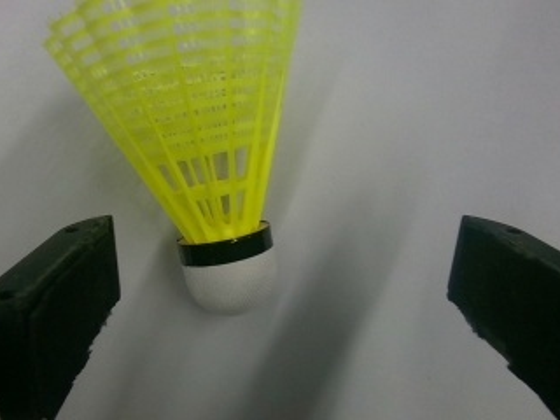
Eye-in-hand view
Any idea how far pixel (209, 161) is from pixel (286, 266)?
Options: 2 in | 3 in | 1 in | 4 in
2 in
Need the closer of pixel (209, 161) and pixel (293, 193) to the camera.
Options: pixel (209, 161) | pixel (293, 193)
pixel (209, 161)
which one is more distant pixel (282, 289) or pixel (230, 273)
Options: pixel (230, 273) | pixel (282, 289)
pixel (282, 289)
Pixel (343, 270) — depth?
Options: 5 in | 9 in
5 in
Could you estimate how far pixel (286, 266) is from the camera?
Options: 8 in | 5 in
5 in
